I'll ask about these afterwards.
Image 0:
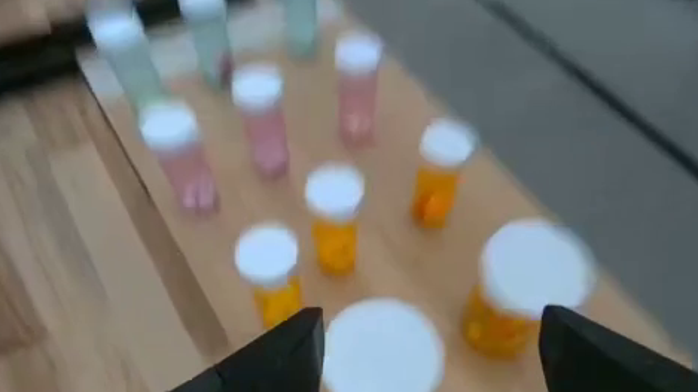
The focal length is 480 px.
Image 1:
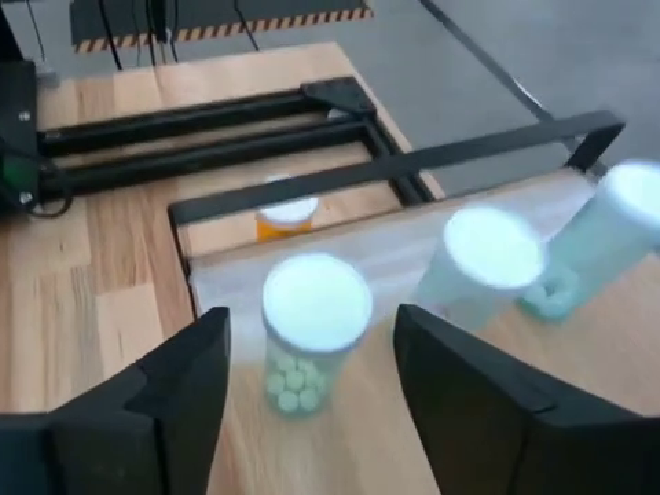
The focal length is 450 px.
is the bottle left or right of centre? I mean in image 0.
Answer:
left
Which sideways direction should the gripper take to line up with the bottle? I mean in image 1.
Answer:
right
